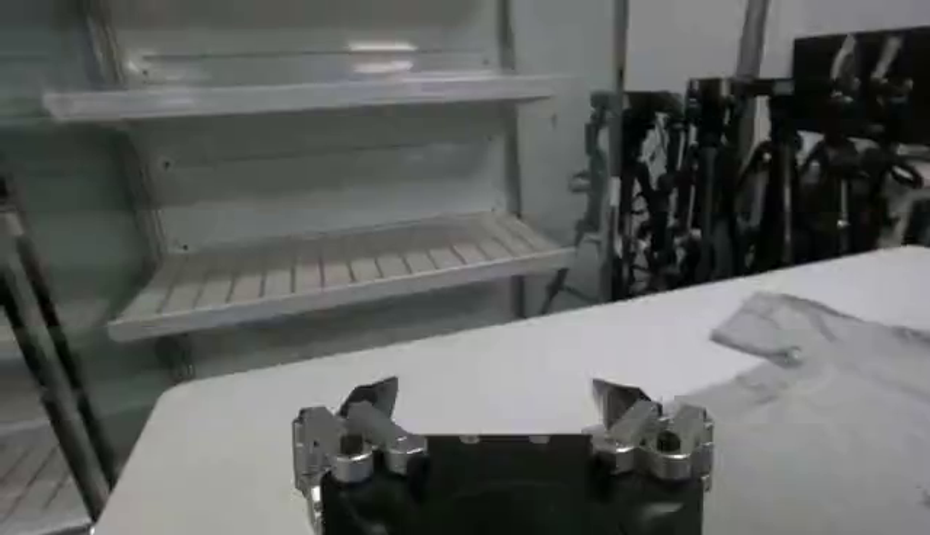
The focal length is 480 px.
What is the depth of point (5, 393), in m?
0.949
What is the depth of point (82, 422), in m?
0.754
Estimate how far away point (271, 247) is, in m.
1.168
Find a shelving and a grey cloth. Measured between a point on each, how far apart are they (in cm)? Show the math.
Shelving: pixel (214, 288), depth ≈ 95.9 cm
Grey cloth: pixel (821, 461), depth ≈ 38.1 cm
Offset in the image plane ≈ 80.0 cm
Depth offset = 95.9 − 38.1 = 57.8 cm
Distance = √(offset in the image plane² + depth offset²) = √(80.0² + 57.8²) = 98.7 cm
